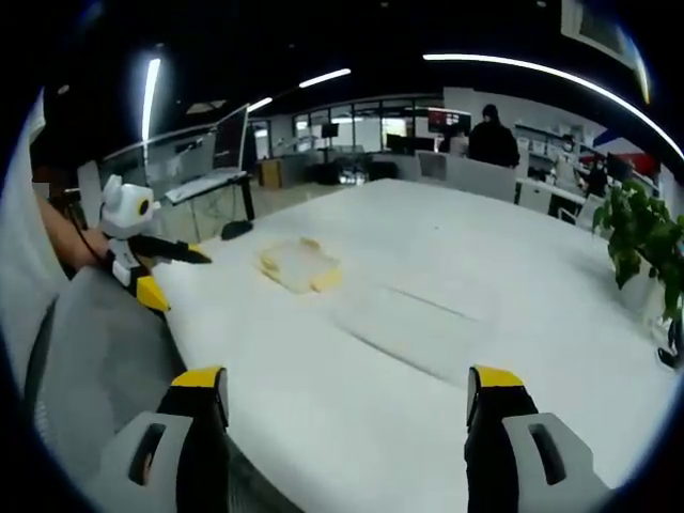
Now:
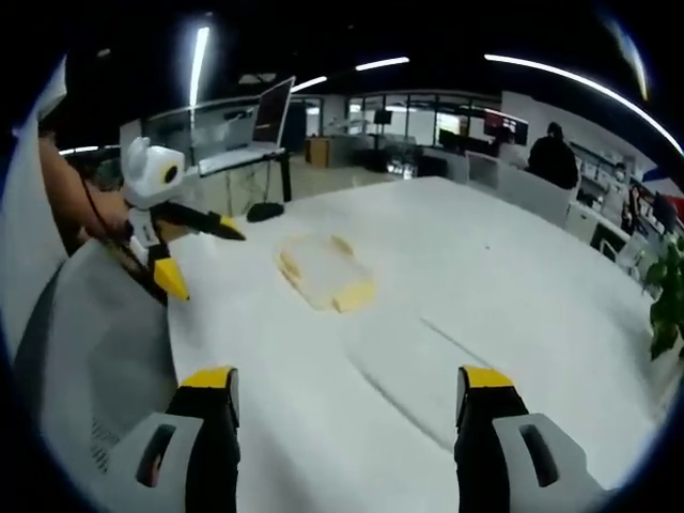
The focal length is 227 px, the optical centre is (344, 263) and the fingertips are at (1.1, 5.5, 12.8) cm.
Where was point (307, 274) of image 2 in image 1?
[285, 269]
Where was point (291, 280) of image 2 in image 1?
[271, 276]
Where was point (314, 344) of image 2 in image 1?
[302, 319]
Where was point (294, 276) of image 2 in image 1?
[274, 272]
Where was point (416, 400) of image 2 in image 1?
[402, 345]
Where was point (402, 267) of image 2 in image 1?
[366, 253]
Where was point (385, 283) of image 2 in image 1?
[353, 267]
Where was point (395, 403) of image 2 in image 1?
[383, 349]
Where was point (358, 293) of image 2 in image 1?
[331, 278]
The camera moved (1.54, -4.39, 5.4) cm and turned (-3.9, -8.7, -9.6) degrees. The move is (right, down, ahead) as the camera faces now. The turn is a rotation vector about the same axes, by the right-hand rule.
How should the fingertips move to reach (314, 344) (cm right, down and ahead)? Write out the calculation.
Same point in image 1: (302, 319)
Lens distortion: small
With the camera's turn undone = (302, 319) rotated by (3.9, 8.7, 9.6) degrees = (330, 297)
Parallax in y = 297 − 344 = -47 px
Pixels from centre = 297 − 263 = 34 px
Depth = (focal length × move down − pixels from centre × move ahead) ÷ parallax = (227 × (-4.39) − 34 × 5.4) ÷ (-47) = (-996.53 − 183.6) ÷ (-47) = -1180.13 ÷ (-47) = 25.1 cm
Right of the camera ≈ -3.5 cm
Down from the camera ≈ 9.5 cm
Offset = (right, down, depth) − fingertips = (-3.5, 9.5, 25.1) − (1.1, 5.5, 12.8) = (-4.6, 4.0, 12.3) cm
Would the fingertips close on that exact spot? no
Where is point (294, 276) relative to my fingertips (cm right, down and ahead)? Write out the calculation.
Same point in image 1: (274, 272)
Lens distortion: small
With the camera's turn undone = (274, 272) rotated by (3.9, 8.7, 9.6) degrees = (311, 248)
Parallax in y = 248 − 276 = -28 px
Pixels from centre = 248 − 263 = -15 px
Depth = (focal length × move down − pixels from centre × move ahead) ÷ parallax = (227 × (-4.39) − (-15) × 5.4) ÷ (-28) = (-996.53 − (-81)) ÷ (-28) = -915.53 ÷ (-28) = 32.7 cm
Right of the camera ≈ -7.4 cm
Down from the camera ≈ 1.9 cm
Offset = (right, down, depth) − fingertips = (-7.4, 1.9, 32.7) − (1.1, 5.5, 12.8) = (-8.5, -3.6, 19.9) cm
Would the fingertips close on that exact spot? no
